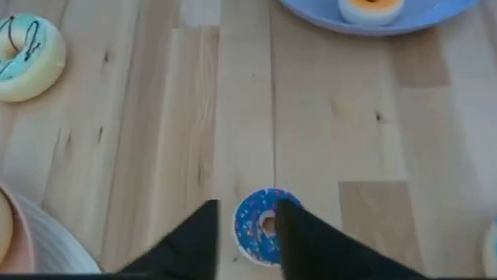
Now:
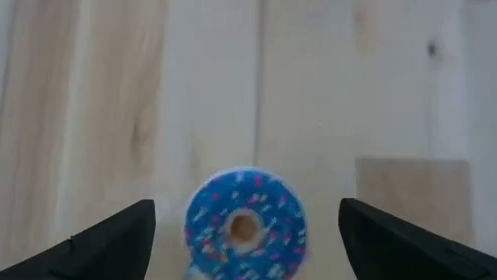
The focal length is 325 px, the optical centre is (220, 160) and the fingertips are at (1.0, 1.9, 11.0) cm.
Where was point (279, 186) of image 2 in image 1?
[289, 197]
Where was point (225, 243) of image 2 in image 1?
[259, 230]
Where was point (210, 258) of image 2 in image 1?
[251, 238]
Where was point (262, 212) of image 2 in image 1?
[280, 212]
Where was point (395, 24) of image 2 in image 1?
[355, 104]
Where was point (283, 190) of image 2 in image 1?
[291, 199]
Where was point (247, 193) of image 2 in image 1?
[271, 201]
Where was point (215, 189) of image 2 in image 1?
[252, 199]
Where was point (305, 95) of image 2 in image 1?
[303, 146]
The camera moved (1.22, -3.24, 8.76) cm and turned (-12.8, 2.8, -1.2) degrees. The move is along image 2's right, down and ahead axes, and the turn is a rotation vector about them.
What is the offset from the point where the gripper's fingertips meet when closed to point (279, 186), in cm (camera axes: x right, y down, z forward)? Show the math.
In image 1: (289, 197)
Lens distortion: small
Corrected for the turn = (289, 197) rotated by (12.8, -2.8, 1.2) degrees = (272, 125)
Shift in y = 125 - 186 = -61 px
Pixels from centre = 125 - 160 = -35 px
Depth = (focal length · move down - pixels from centre · move ahead) / shift = (325 · (-3.24) - (-35) · 8.76) / (-61) = (-1053 - (-306.6)) / (-61) = -746.4 / (-61) = 12.2 cm
Right of the camera = (x - centre x) · depth / focal length = (279 - 220) · 12.2 / 325 = 2.2 cm
Down from the camera = (y - centre y) · depth / focal length = (186 - 160) · 12.2 / 325 = 1.0 cm
From the fingertips = (right, down, depth) - fingertips = (2.2, 1.0, 12.2) - (1.0, 1.9, 11.0) = (1.2, -0.9, 1.2) cm
Between the fingers? maybe
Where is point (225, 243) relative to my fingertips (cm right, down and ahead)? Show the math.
In image 1: (259, 230)
Lens distortion: small
Corrected for the turn = (259, 230) rotated by (12.8, -2.8, 1.2) degrees = (242, 157)
Shift in y = 157 - 243 = -86 px
Pixels from centre = 157 - 160 = -3 px
Depth = (focal length · move down - pixels from centre · move ahead) / shift = (325 · (-3.24) - (-3) · 8.76) / (-86) = (-1053 - (-26.28)) / (-86) = -1026.72 / (-86) = 11.9 cm
Right of the camera = (x - centre x) · depth / focal length = (225 - 220) · 11.9 / 325 = 0.2 cm
Down from the camera = (y - centre y) · depth / focal length = (243 - 160) · 11.9 / 325 = 3.0 cm
From the fingertips = (right, down, depth) - fingertips = (0.2, 3.0, 11.9) - (1.0, 1.9, 11.0) = (-0.8, 1.1, 0.9) cm
Between the fingers? maybe
